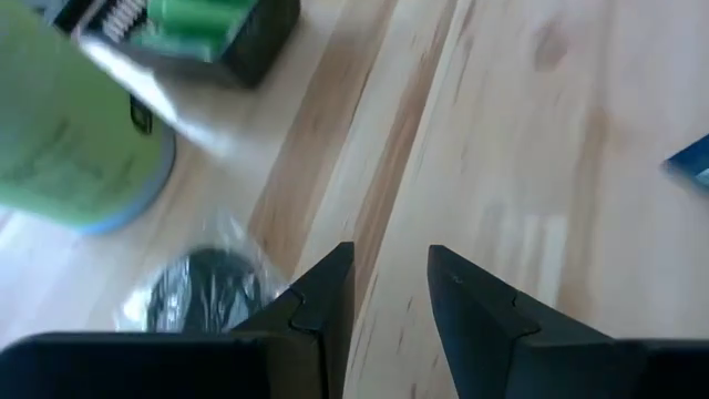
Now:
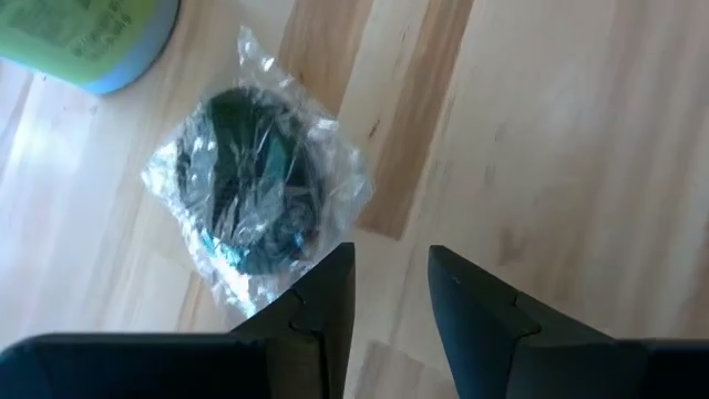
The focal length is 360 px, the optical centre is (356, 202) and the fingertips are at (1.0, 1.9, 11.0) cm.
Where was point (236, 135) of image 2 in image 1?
[207, 290]
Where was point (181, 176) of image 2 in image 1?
[152, 320]
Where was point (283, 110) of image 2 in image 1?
[248, 273]
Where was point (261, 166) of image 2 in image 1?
[226, 320]
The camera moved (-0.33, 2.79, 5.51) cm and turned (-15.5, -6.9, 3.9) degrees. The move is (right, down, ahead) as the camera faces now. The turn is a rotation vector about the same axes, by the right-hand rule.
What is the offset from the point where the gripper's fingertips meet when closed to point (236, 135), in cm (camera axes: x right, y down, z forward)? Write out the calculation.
In image 1: (207, 290)
Lens distortion: small
Without the rotation = (207, 290) rotated by (15.5, 6.9, -3.9) degrees = (262, 197)
Disparity in y = 197 - 135 = 62 px
Pixels from centre = 197 - 202 = -5 px
Depth = (focal length * move down - pixels from centre * move ahead) / disparity = (360 * 2.79 - (-5) * 5.51) / 62 = (1004.4 - (-27.55)) / 62 = 1031.95 / 62 = 16.6 cm
Right of the camera = (x - centre x) * depth / focal length = (236 - 356) * 16.6 / 360 = -5.5 cm
Down from the camera = (y - centre y) * depth / focal length = (135 - 202) * 16.6 / 360 = -3.1 cm
From the fingertips = (right, down, depth) - fingertips = (-5.5, -3.1, 16.6) - (1.0, 1.9, 11.0) = (-6.5, -5.0, 5.6) cm
Between the fingers? no
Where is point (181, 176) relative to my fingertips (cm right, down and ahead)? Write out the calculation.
In image 1: (152, 320)
Lens distortion: small
Without the rotation = (152, 320) rotated by (15.5, 6.9, -3.9) degrees = (219, 226)
Disparity in y = 226 - 176 = 50 px
Pixels from centre = 226 - 202 = 24 px
Depth = (focal length * move down - pixels from centre * move ahead) / disparity = (360 * 2.79 - 24 * 5.51) / 50 = (1004.4 - 132.24) / 50 = 872.16 / 50 = 17.4 cm
Right of the camera = (x - centre x) * depth / focal length = (181 - 356) * 17.4 / 360 = -8.5 cm
Down from the camera = (y - centre y) * depth / focal length = (176 - 202) * 17.4 / 360 = -1.3 cm
From the fingertips = (right, down, depth) - fingertips = (-8.5, -1.3, 17.4) - (1.0, 1.9, 11.0) = (-9.5, -3.2, 6.4) cm
Between the fingers? no
